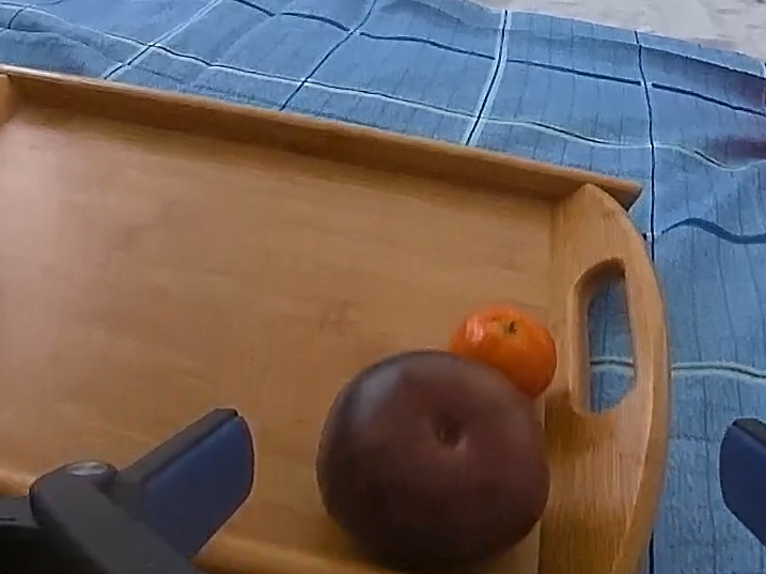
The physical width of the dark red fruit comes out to 6.2 centimeters.
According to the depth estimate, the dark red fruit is 19.3 centimeters from the camera.
